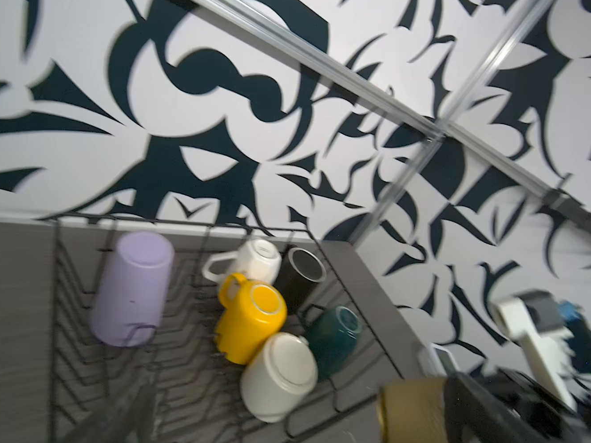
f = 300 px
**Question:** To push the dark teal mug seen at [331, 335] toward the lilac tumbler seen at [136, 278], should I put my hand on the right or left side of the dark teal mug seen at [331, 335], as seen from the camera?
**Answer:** right

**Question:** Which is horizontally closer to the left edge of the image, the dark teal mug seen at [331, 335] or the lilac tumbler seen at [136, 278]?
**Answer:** the lilac tumbler

